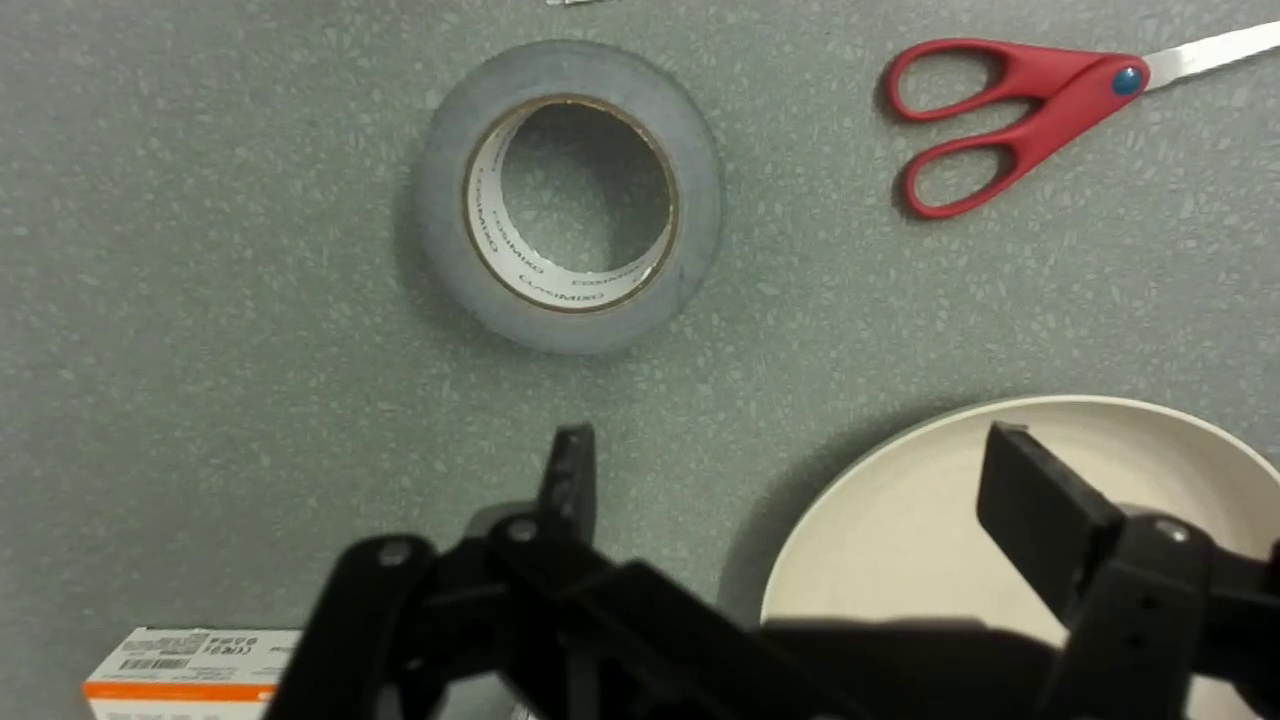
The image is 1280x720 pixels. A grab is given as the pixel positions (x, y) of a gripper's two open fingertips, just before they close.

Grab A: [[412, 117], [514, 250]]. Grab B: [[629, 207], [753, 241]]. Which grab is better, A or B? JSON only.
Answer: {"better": "B", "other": "finger_hits_object"}

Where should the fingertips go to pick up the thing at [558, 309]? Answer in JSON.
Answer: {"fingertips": [[441, 74], [531, 155]]}

